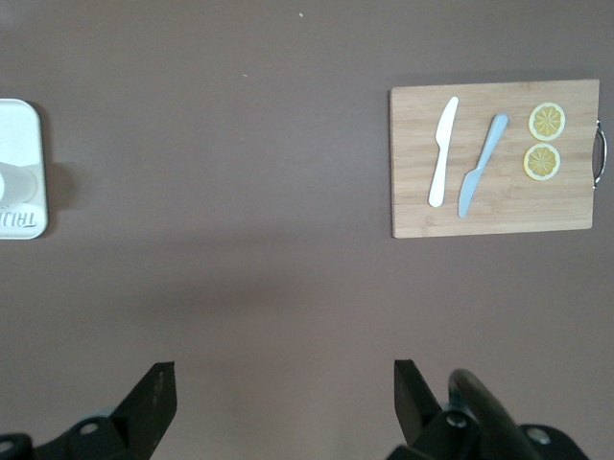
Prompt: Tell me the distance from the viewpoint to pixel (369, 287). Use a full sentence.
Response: The camera depth at pixel (369, 287) is 62.6 cm.

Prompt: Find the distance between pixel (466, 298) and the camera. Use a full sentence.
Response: Pixel (466, 298) is at a depth of 63.1 cm.

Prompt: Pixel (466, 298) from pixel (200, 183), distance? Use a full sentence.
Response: The estimated distance from pixel (200, 183) to pixel (466, 298) is 48.5 cm.

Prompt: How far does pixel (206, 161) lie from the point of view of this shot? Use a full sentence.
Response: From where the picture was taken, pixel (206, 161) is about 59.7 cm away.

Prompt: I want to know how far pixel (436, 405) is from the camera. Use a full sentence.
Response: Pixel (436, 405) sits 11.5 cm from the camera.

